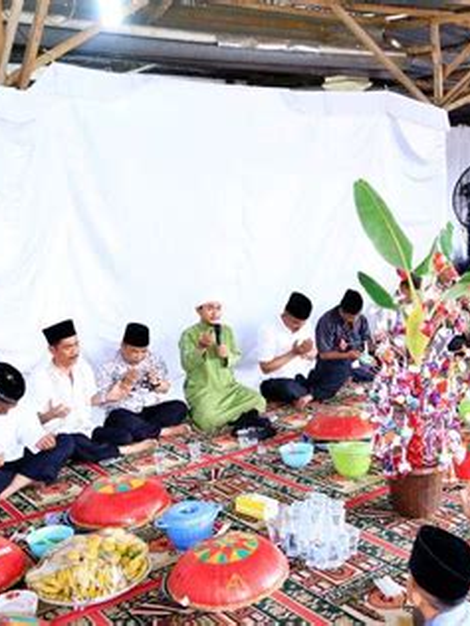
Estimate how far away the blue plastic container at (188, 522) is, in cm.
334.6
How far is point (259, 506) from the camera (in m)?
3.752
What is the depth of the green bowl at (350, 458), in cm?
414.5
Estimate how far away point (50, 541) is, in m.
3.406
